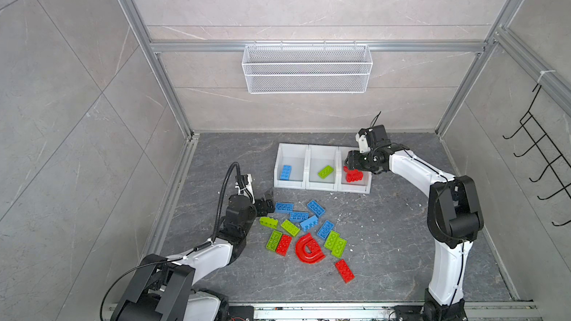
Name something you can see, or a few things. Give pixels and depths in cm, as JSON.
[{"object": "blue lego brick near bin", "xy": [285, 172], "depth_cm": 106.6}, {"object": "green lego brick", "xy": [325, 172], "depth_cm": 107.7}, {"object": "red lego brick", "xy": [284, 244], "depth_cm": 87.6}, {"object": "blue lego brick", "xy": [280, 207], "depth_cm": 96.1}, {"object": "green lego brick", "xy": [287, 225], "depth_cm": 92.1}, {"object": "red arch lego piece", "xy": [307, 249], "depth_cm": 88.6}]
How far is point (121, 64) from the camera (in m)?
0.820
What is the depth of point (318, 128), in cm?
126.3
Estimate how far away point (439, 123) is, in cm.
123.7
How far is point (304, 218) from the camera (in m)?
0.941
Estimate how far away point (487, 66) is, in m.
0.976
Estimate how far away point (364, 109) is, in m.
1.178
